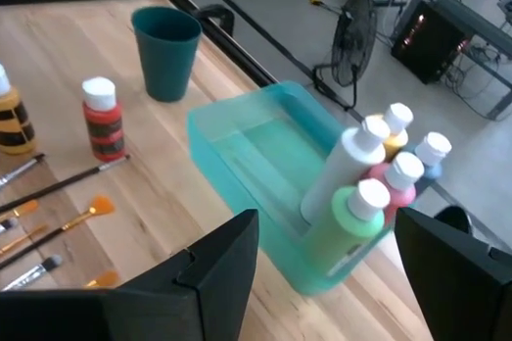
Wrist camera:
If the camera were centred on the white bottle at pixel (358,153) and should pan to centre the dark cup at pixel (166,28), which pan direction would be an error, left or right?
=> right
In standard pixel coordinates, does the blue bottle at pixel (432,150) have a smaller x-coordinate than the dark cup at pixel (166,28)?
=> no
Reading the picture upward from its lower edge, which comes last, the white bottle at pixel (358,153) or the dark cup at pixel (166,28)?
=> the dark cup
